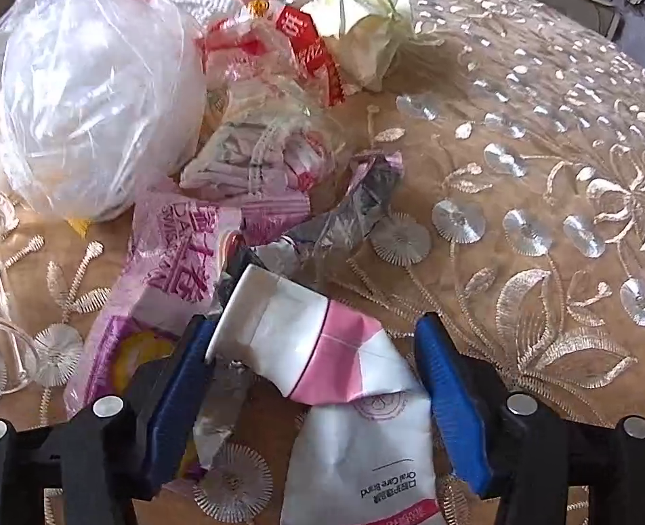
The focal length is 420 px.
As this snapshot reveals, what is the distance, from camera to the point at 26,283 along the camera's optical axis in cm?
13.7

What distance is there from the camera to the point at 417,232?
16.5 cm

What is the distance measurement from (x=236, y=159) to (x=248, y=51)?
0.186 feet

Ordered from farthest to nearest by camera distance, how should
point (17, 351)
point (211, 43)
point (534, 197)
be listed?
1. point (534, 197)
2. point (211, 43)
3. point (17, 351)

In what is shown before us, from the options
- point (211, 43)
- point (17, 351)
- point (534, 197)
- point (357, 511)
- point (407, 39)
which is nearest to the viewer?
point (357, 511)

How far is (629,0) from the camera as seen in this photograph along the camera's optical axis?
79.8 centimetres

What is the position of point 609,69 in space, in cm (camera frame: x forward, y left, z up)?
(29.8, -27.9, 17.7)

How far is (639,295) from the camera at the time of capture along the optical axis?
0.154m

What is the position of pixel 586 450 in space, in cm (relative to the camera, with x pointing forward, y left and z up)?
(6.6, -5.3, -4.0)

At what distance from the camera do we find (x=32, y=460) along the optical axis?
6.1 centimetres

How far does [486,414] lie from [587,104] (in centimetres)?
27.6

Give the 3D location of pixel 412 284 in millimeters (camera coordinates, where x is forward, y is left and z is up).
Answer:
(152, -33, -8)

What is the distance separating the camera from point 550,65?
0.276 meters

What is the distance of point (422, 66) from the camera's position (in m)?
0.244

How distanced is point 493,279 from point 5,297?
0.196 meters

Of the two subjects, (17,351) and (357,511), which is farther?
(17,351)

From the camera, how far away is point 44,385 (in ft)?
0.381

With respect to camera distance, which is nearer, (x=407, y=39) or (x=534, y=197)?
(x=534, y=197)

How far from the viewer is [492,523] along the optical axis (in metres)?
0.104

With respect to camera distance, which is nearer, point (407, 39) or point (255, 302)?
point (255, 302)

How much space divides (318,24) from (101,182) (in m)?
0.144

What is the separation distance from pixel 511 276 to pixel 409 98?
12.1 cm
